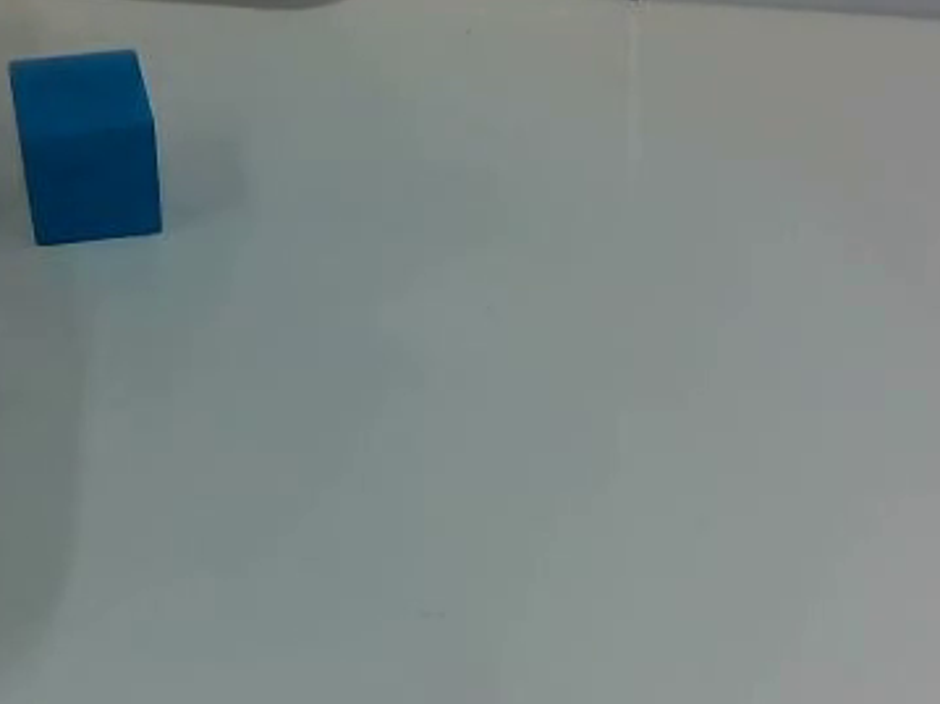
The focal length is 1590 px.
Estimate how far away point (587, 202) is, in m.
0.633
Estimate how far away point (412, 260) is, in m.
0.609
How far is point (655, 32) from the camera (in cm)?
71.4
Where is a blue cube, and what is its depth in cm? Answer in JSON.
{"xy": [79, 105], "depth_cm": 58.4}
